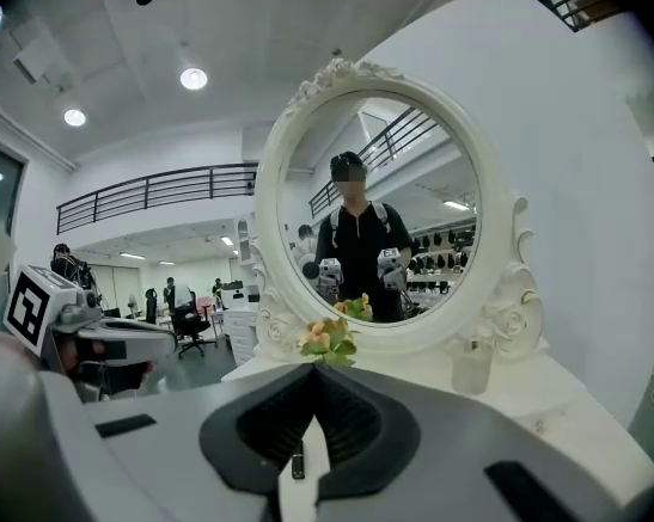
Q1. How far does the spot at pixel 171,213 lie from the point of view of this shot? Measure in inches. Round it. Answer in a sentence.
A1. Along the camera's viewing axis, the spot at pixel 171,213 is 114in out.

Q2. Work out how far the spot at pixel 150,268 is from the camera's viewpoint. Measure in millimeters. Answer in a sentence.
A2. In camera coordinates, the spot at pixel 150,268 has a depth of 3567mm.

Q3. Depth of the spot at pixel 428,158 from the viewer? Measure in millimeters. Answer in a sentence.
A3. The camera is separated from the spot at pixel 428,158 by 2401mm.

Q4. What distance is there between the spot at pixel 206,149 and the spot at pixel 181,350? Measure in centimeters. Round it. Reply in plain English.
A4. Straight-line distance, the spot at pixel 206,149 to the spot at pixel 181,350: 421cm.

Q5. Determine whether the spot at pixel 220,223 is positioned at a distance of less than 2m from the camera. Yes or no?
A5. no

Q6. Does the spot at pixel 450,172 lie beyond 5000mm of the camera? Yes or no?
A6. no

